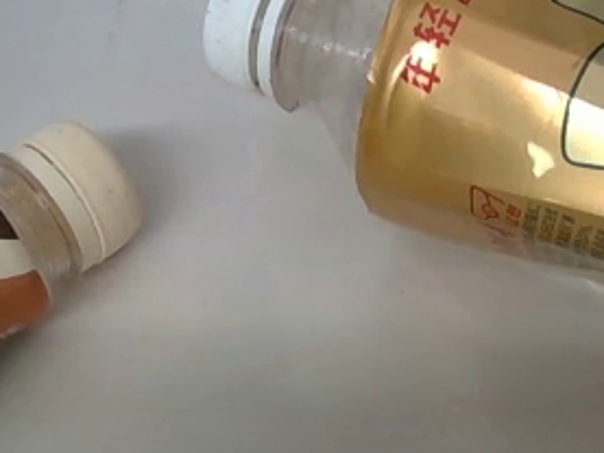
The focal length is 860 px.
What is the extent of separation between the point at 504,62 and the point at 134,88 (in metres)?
0.122

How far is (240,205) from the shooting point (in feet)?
0.670

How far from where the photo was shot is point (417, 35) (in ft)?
0.482

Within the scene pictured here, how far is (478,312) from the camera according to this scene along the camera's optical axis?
7.15 inches

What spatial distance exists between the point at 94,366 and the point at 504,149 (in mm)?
97

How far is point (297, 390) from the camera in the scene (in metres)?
0.175

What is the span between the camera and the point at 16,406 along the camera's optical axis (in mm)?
178

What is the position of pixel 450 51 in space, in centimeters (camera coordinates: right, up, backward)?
(2.5, 2.9, -14.5)

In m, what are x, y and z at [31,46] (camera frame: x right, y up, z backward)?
(-0.080, 0.053, -0.247)

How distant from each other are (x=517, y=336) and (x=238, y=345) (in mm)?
57

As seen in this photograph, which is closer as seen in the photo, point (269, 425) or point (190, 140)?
point (269, 425)

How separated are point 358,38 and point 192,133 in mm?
58

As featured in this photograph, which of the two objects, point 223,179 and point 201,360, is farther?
point 223,179

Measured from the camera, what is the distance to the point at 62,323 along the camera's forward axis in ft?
0.620

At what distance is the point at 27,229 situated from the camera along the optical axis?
170 millimetres

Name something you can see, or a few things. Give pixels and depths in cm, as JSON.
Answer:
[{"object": "gold bottle", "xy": [589, 118], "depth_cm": 13.5}]

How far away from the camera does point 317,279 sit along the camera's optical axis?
190 millimetres

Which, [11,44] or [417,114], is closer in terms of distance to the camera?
[417,114]
